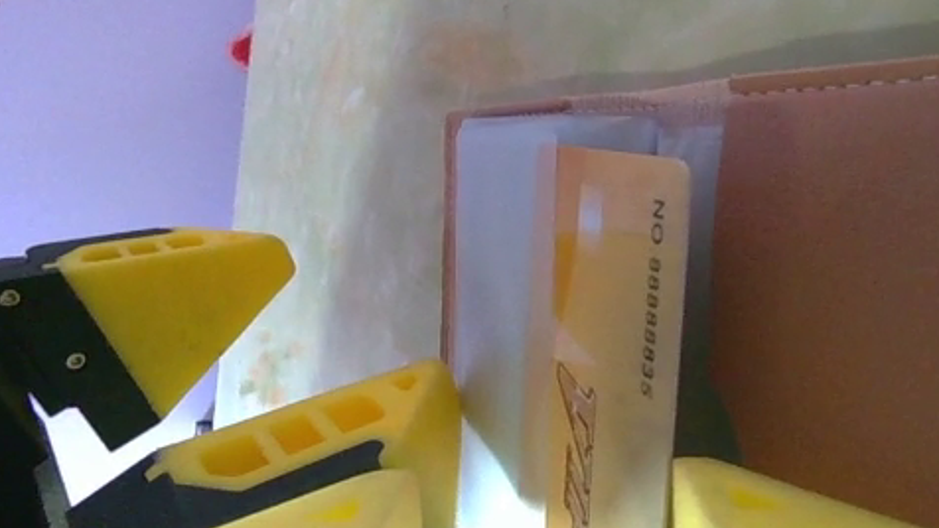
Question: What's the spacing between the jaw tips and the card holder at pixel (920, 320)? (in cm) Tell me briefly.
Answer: 5 centimeters, roughly.

